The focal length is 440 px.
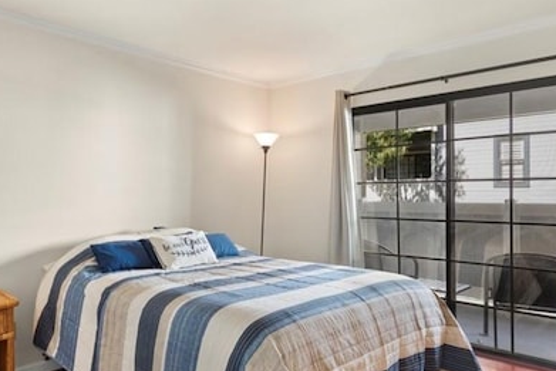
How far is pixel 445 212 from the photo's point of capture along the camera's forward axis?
3.70 m

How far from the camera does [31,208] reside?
9.19 ft

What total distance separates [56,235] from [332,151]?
251cm

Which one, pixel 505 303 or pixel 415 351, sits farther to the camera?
pixel 505 303

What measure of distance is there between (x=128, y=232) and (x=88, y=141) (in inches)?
29.2

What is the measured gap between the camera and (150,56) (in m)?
3.57

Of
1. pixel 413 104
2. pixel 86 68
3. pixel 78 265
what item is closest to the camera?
pixel 78 265

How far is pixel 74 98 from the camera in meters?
3.06

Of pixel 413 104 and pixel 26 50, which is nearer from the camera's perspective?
pixel 26 50

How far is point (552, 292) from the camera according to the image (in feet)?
10.9

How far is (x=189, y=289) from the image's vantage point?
218cm

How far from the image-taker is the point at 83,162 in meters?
3.10

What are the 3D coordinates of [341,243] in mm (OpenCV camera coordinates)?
(549, 519, 3981)

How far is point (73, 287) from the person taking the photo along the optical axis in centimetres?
247

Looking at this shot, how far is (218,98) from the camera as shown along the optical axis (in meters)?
4.21

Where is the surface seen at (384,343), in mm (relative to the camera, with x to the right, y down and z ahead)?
(502, 758, 2163)

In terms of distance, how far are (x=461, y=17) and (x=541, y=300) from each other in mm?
2059

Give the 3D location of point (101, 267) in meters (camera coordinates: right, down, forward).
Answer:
(-1.08, 0.50, 2.58)

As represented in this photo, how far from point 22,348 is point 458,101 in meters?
3.66

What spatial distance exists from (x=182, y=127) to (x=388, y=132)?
1.82 meters

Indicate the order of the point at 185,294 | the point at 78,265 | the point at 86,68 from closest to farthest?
the point at 185,294
the point at 78,265
the point at 86,68

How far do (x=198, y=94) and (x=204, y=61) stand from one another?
0.97 feet

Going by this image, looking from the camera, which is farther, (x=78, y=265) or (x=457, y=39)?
(x=457, y=39)
